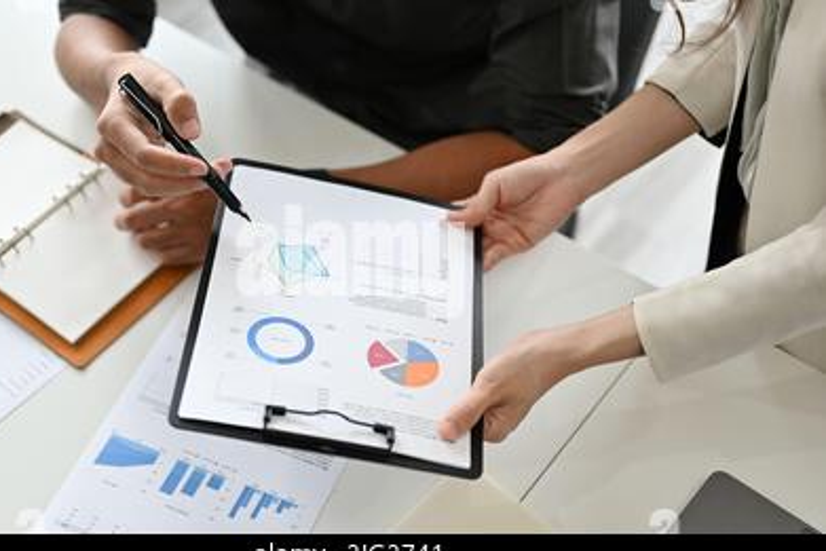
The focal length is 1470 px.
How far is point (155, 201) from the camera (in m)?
1.301
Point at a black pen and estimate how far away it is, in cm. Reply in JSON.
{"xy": [176, 140], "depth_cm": 122.4}
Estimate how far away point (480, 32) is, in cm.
143.1
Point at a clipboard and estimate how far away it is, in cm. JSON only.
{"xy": [275, 408], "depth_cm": 110.2}
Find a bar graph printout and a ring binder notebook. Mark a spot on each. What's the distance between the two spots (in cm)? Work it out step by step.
Bar graph printout: at (184, 469), depth ≈ 118.0 cm
Ring binder notebook: at (34, 222), depth ≈ 129.6 cm
Offset across the image ≈ 25.1 cm
Depth offset = 129.6 - 118.0 = 11.6 cm
Straight-line distance = sqrt(offset across the image^2 + depth offset^2) = sqrt(25.1^2 + 11.6^2) = 27.7 cm
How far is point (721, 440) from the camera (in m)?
1.204
